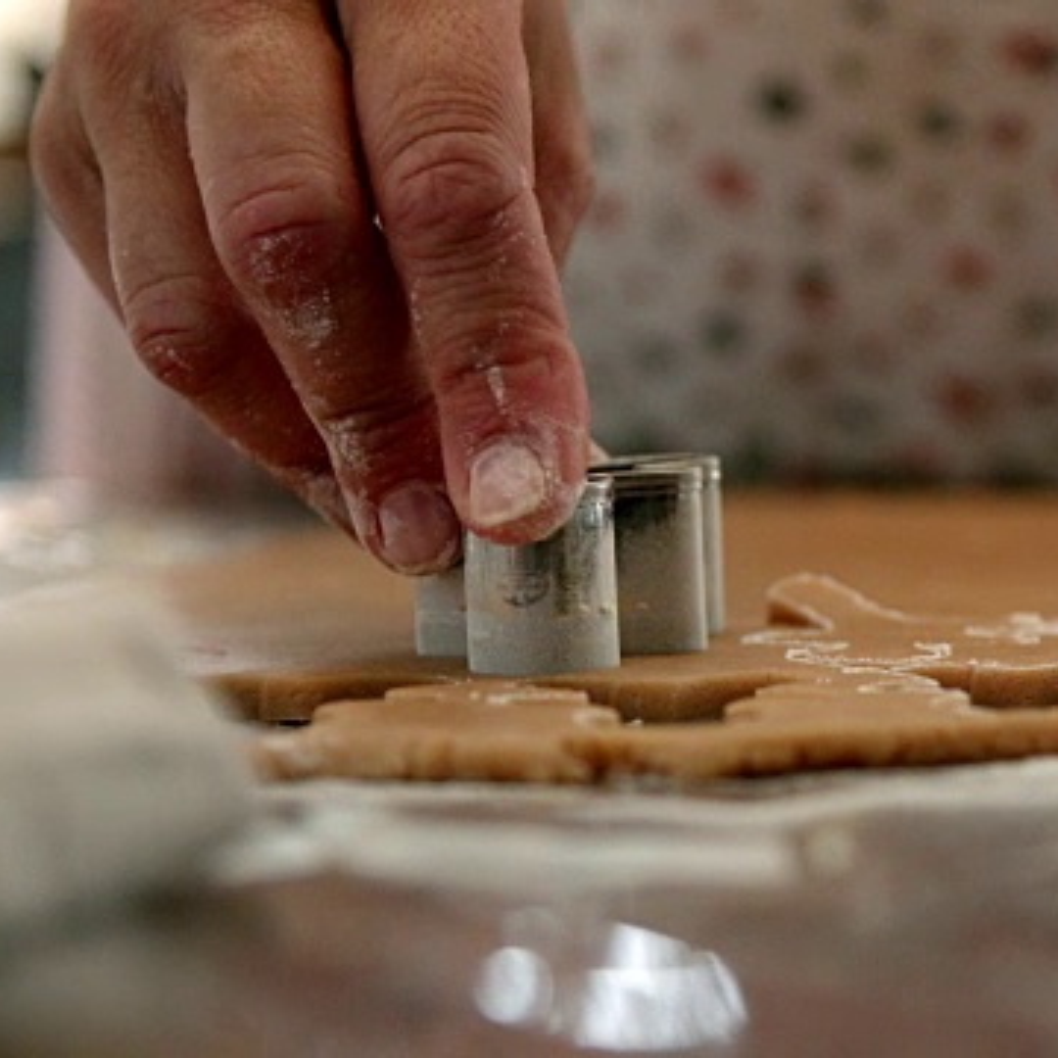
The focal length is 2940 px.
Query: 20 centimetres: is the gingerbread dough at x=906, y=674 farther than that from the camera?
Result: yes
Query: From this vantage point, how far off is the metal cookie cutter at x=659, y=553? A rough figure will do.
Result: I'd say 41 centimetres.
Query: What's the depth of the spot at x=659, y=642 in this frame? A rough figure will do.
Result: 41 centimetres.
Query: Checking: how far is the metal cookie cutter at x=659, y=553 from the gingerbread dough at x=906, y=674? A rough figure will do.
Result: Best guess: 4 centimetres.
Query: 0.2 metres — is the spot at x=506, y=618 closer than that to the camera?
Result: no
